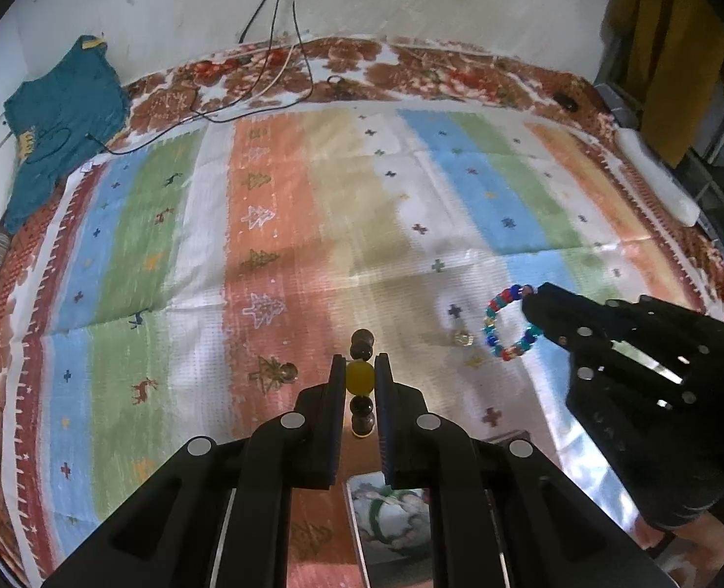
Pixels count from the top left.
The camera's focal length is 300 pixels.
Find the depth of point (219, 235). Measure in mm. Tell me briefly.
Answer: Approximately 333 millimetres.
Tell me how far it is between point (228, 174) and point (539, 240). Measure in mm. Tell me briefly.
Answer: 462 millimetres or so.
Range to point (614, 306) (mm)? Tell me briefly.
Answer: About 117 millimetres from the camera.
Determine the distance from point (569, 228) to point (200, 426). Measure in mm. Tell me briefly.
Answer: roughly 559 millimetres
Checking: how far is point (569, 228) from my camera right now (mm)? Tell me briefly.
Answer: Approximately 399 millimetres.
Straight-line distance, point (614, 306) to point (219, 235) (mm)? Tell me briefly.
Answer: I'd say 382 millimetres.
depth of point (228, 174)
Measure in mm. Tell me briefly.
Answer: Maybe 387 millimetres.
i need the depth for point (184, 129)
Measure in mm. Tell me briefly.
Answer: Around 457 millimetres.
